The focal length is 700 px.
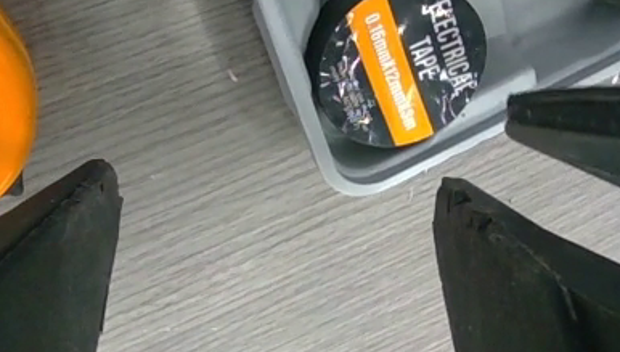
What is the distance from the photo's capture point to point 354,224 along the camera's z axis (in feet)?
0.691

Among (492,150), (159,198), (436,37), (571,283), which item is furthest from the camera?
(492,150)

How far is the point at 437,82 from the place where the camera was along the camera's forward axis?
0.549 feet

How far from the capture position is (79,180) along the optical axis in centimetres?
13.4

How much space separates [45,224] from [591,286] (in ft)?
0.257

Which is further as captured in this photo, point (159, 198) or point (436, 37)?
point (159, 198)

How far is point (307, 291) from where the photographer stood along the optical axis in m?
0.216

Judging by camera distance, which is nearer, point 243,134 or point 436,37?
point 436,37

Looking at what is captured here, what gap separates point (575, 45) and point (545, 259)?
113 mm

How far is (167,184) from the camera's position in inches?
7.12

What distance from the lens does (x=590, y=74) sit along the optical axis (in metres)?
0.186

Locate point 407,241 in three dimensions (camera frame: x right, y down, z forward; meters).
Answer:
(0.030, 0.020, 0.222)

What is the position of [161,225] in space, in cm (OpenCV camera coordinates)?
(-4.0, 1.3, 18.6)

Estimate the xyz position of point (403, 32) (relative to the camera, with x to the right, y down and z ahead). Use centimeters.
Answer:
(2.1, -3.3, 15.7)

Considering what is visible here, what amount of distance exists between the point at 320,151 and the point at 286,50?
2.7cm

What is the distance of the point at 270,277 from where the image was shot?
0.683 ft

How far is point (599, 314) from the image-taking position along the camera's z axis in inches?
2.99

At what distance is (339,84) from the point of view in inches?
6.30

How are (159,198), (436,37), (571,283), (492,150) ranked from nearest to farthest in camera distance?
(571,283) < (436,37) < (159,198) < (492,150)

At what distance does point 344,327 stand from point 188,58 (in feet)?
0.349

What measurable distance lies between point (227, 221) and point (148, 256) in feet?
0.076

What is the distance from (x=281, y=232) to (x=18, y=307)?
0.112m

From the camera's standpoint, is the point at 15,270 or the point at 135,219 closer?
the point at 15,270
